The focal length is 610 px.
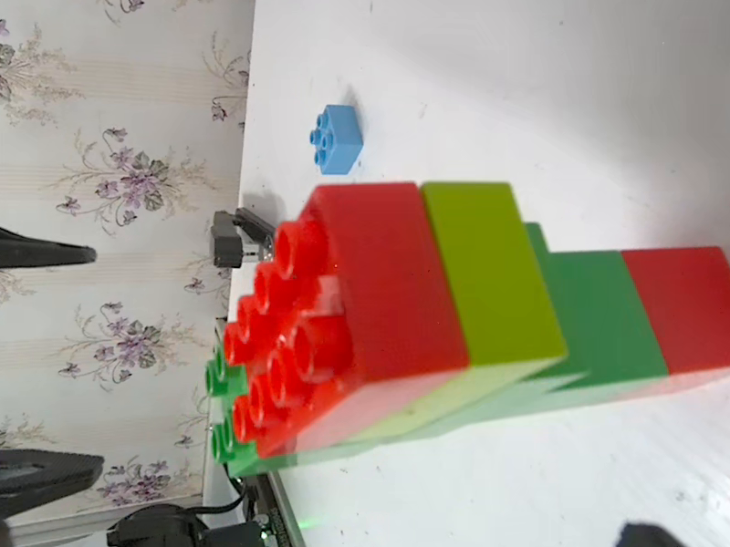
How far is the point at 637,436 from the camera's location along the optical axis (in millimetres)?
220

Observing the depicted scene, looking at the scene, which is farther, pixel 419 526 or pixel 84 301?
pixel 84 301

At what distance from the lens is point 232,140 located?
2.391ft

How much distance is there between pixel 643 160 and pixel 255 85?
0.476 metres

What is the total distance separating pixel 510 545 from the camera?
0.285 m

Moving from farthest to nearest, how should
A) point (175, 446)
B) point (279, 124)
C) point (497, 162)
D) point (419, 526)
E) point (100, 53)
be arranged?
point (175, 446)
point (100, 53)
point (279, 124)
point (419, 526)
point (497, 162)

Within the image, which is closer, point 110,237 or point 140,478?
point 110,237

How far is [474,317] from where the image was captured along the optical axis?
0.358 ft

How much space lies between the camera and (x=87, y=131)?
0.657m

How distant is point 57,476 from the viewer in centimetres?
22.1

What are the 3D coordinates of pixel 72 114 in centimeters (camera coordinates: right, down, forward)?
(-32.7, -16.6, 64.3)

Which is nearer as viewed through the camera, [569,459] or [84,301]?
[569,459]

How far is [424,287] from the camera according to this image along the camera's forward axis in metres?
0.107

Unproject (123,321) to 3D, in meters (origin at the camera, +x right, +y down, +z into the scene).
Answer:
(-0.313, 0.056, 0.775)

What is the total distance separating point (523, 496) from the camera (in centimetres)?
27.5

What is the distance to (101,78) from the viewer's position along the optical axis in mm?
639

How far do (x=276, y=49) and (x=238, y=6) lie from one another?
0.162m

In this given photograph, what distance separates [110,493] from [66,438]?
117mm

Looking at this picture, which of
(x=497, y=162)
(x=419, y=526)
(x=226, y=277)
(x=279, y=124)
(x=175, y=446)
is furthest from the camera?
(x=175, y=446)

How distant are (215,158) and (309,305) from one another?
2.153 feet

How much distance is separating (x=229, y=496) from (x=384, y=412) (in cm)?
71.7

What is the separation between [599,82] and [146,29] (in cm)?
55.8

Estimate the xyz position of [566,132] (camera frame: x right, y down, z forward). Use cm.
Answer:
(7.5, -5.1, 23.7)
